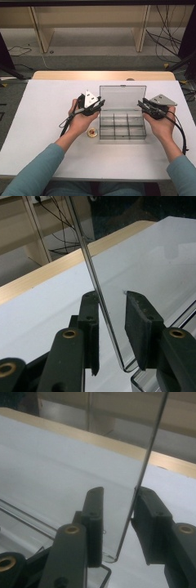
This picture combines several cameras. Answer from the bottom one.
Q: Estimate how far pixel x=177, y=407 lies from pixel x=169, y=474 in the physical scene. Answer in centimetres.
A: 126.1 cm
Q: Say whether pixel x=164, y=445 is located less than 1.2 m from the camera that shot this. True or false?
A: false
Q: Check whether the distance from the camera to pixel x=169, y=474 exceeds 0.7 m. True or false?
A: false
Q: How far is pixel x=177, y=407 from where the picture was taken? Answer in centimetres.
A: 130.5 cm
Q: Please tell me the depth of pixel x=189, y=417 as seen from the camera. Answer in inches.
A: 51.2 in
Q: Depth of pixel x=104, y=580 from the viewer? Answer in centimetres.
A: 11.3 cm
